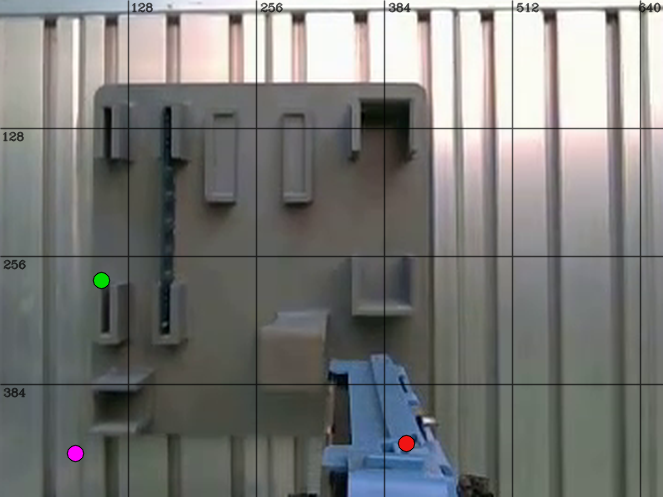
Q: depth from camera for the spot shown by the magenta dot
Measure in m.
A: 0.466 m
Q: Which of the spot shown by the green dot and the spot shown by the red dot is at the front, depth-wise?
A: the spot shown by the red dot
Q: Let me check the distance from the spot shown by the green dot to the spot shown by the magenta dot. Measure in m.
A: 0.111 m
